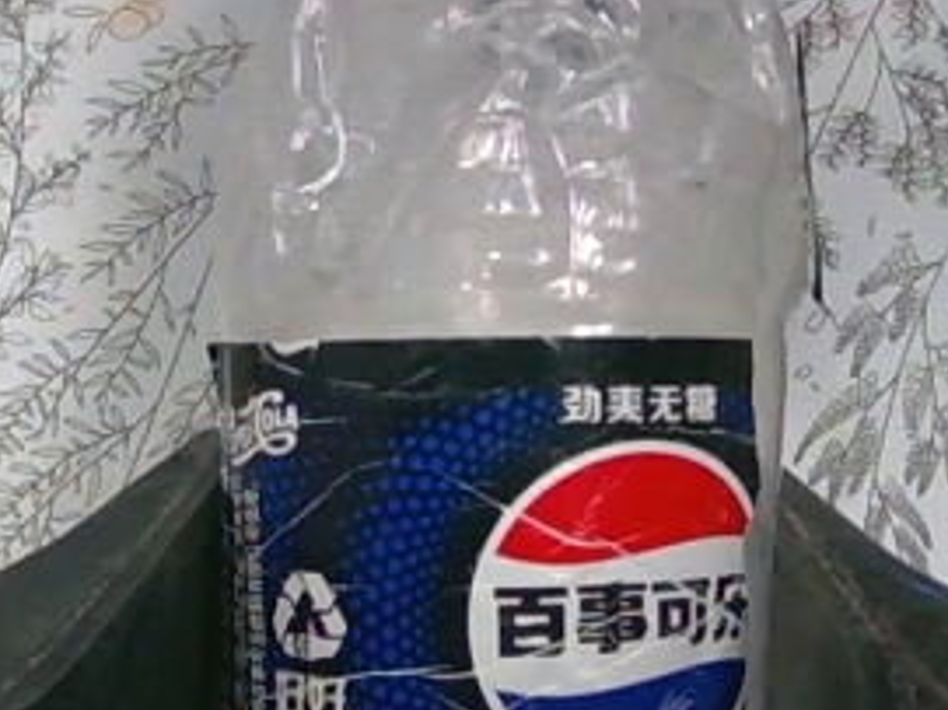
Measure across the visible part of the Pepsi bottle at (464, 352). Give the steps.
Real span ≈ 4.6 cm
Edges: (213, 349), (780, 356)
Apparent span = √((780 - 213)² + (356 - 349)²) = 567 px
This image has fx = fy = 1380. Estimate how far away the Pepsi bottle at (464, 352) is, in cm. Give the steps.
Depth = focal length · real span / apparent span = 1380 · 4.6 / 567 = 11.2 cm
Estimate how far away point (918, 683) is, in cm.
8.2
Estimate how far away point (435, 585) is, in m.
0.10
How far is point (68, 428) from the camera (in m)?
0.29
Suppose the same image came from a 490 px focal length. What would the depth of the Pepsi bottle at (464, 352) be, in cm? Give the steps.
Depth = focal length · real span / apparent span = 490 · 4.6 / 567 = 4.0 cm
